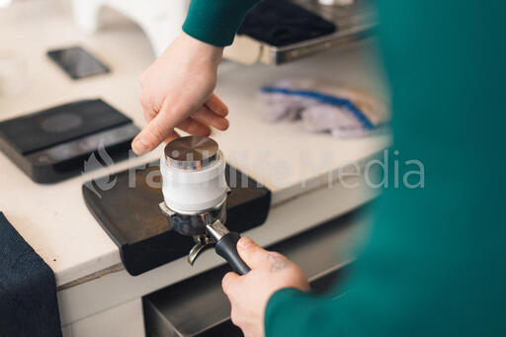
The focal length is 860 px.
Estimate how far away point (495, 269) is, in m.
0.72
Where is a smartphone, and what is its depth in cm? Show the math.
Position in the image: (77, 62)
Edge pixels: (47, 52), (109, 71)
Apparent size = √((109 − 47)² + (71 − 52)²) = 65 px
True size ≈ 10.5 cm
Distance from the camera = focal length × true size / apparent size = 860 × 10.5 / 65 = 138.9 cm
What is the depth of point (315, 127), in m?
1.21
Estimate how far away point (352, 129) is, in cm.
120.7
